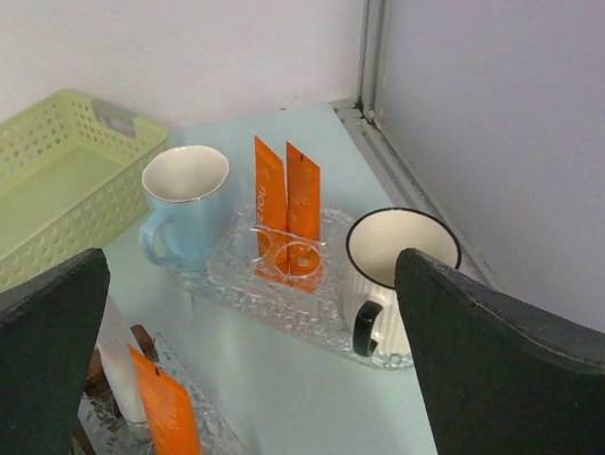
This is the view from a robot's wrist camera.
Question: How far ahead of your fingertips is the blue mug at (185, 175), counting only the way the gripper faces?
Answer: about 245 mm

Question: how far forward along the gripper's pointing direction is the white black-rimmed mug at (392, 229) relative to the finger tips
Answer: about 164 mm

Question: How should I move, left or right, to get my gripper in line with the blue mug at (185, 175)?
Answer: left

Question: Check: the white black-rimmed mug at (392, 229) lies to the left of the end effector?
Answer: no

